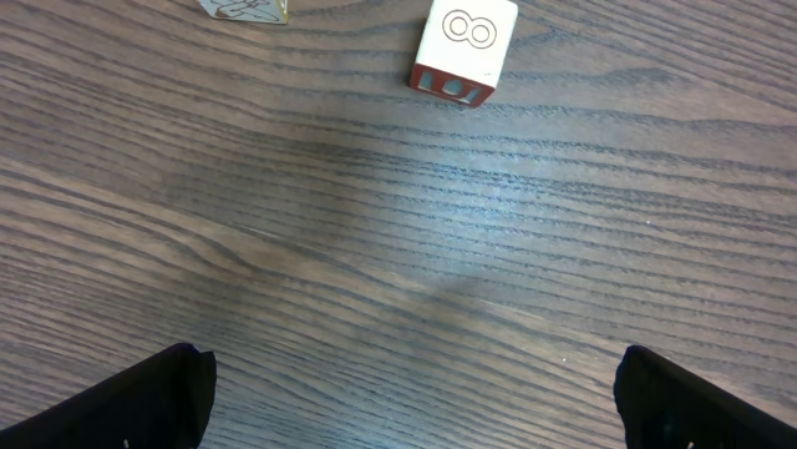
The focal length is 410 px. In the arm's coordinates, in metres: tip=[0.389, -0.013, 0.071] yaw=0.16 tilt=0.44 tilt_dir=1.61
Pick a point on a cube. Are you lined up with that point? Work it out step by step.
Cube: at (468, 29)
Going straight down, the gripper lands at: (386, 302)
Offset right in the image ≈ 0.026 m
Offset up in the image ≈ 0.103 m
Image right, in the arm's axes = (cos(yaw), sin(yaw)) = (cos(0.16), sin(0.16)) = (0.987, 0.159)
Image up, in the arm's axes = (-sin(yaw), cos(yaw)) = (-0.159, 0.987)
Move = offset right × image right + offset up × image up = 0.026 × (0.987, 0.159) + 0.103 × (-0.159, 0.987) = (0.009, 0.106) m
Target = tip + move = (0.389, -0.013) + (0.009, 0.106) = (0.398, 0.093) m
Length of the move = √(0.009² + 0.106²) = 0.106 m
Lined up (within 0.02 m)? 0.106 ≥ 0.02, so no
